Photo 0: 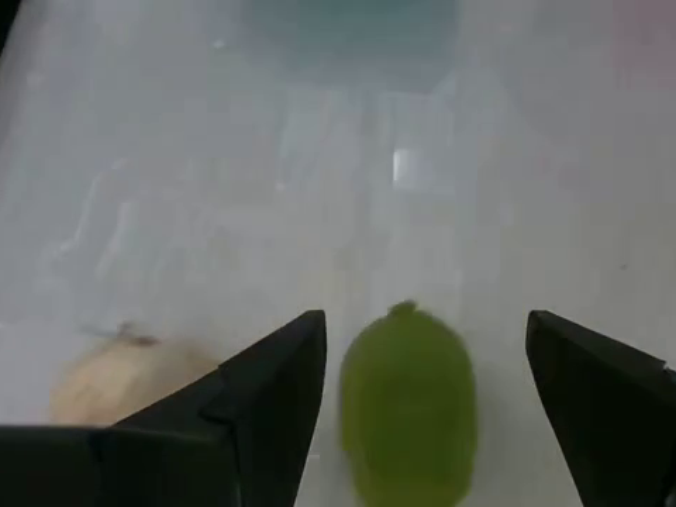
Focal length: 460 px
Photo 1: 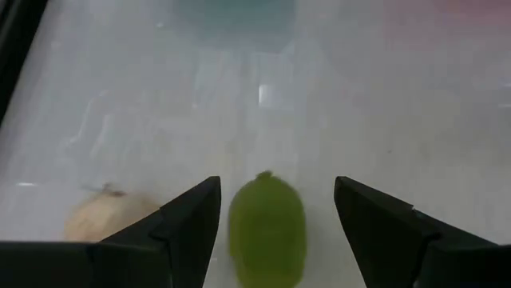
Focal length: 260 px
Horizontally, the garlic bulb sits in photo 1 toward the left.
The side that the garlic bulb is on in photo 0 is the left.
